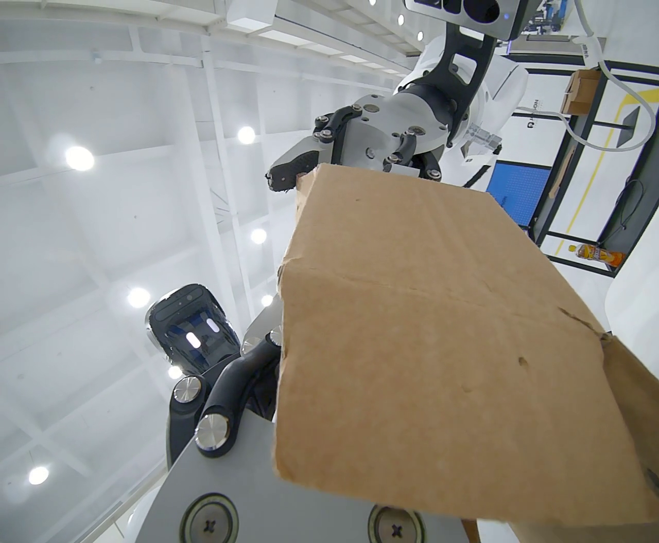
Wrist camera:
Prompt: Which is farther from the spot the photo was taken from, the surface at (x=54, y=412) or the surface at (x=204, y=338)?
A: the surface at (x=204, y=338)
B: the surface at (x=54, y=412)
Response: B

Prompt: Estimate depth: the surface at (x=52, y=211).
A: 0.71m
B: 2.93m
C: 1.45m
Response: B

Prompt: depth check: the surface at (x=141, y=27) beyond the surface at (x=262, y=77)?
A: Yes
B: No
Response: B

Prompt: Find the distance between the surface at (x=111, y=519) and the camera.
A: 1.51m
B: 6.42m
C: 3.96m
D: 2.44m
Response: C

Prompt: distance the surface at (x=204, y=338) and the surface at (x=141, y=27)
A: 18.76m
B: 39.03m
C: 9.01m
D: 4.33m
Response: D

